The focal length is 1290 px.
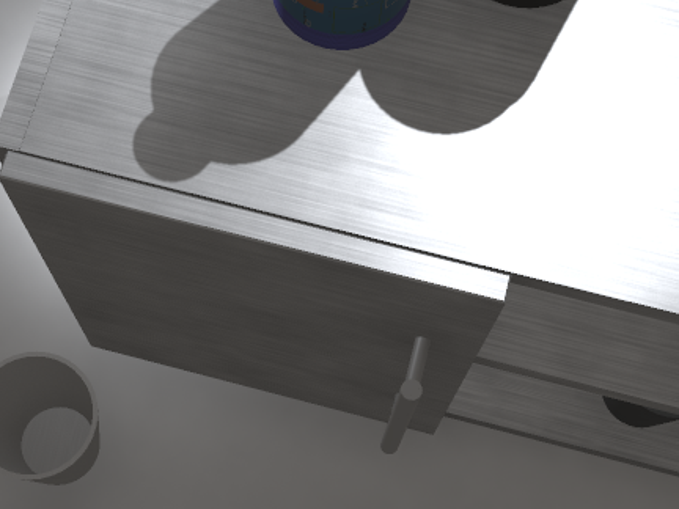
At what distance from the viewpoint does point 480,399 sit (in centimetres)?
86.6

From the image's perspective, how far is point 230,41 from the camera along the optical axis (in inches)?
24.50

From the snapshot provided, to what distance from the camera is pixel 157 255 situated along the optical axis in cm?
64.7

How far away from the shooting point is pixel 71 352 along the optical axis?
879 millimetres

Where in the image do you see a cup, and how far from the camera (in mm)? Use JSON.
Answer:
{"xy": [35, 418], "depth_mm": 859}

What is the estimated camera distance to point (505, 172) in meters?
0.605

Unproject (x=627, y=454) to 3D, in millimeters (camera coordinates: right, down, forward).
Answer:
(190, 132, 857)

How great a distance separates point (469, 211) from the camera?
0.598 metres

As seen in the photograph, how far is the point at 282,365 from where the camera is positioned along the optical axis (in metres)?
0.793

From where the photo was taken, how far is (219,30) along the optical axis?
2.048 ft

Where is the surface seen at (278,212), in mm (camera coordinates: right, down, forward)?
(-28, -19, 594)
